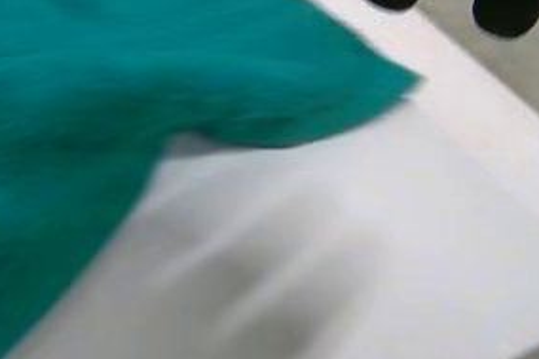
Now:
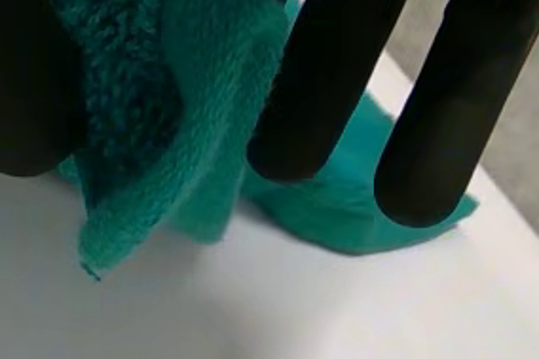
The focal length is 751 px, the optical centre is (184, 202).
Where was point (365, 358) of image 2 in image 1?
[319, 233]
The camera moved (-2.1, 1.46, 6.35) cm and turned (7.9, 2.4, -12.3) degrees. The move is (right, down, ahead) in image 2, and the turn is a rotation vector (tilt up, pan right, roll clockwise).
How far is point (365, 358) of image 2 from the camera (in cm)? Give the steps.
In image 1: (319, 233)
Lens distortion: small
With the camera's turn undone = (319, 233) rotated by (-7.9, -2.4, 12.3) degrees = (268, 362)
Parallax in x = 268 - 365 = -97 px
Pixels from centre = 268 - 184 = 84 px
Depth = (focal length × move right - pixels from centre × move ahead) / parallax = (751 × (-2.1) - 84 × 6.35) / (-97) = (-1577.1 - 533.4) / (-97) = -2110.5 / (-97) = 21.8 cm
